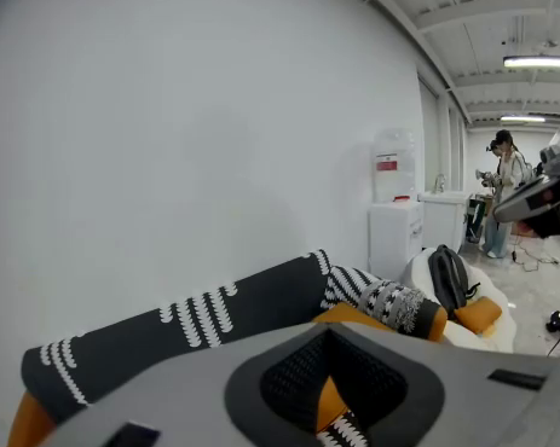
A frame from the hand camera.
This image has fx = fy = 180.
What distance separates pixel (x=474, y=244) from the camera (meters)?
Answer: Approx. 1.632 m.
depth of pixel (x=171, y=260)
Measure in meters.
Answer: Approx. 0.610 m.
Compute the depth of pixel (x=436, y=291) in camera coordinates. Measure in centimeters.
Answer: Approx. 69.7 cm.
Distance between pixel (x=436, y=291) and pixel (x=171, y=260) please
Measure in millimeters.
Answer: Approx. 1220 mm.
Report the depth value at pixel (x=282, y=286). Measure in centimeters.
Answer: Approx. 76.2 cm.
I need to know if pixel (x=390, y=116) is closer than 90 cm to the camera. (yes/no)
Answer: No.
